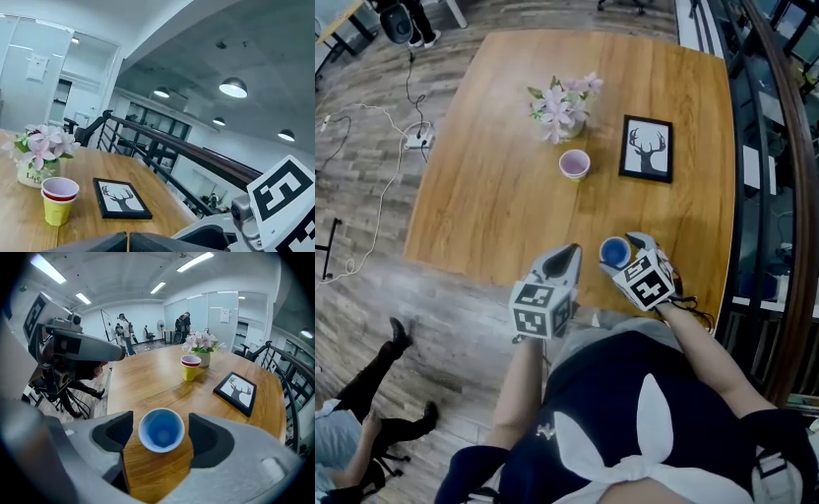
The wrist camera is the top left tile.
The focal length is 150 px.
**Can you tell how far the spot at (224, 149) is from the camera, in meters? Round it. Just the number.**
6.44

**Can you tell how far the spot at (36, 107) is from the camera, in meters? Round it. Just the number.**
2.39

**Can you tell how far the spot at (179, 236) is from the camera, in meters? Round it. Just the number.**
0.19

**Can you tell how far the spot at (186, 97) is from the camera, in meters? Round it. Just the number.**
5.93

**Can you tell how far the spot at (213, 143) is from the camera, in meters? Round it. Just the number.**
6.89

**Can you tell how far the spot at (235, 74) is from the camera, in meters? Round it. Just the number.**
4.20

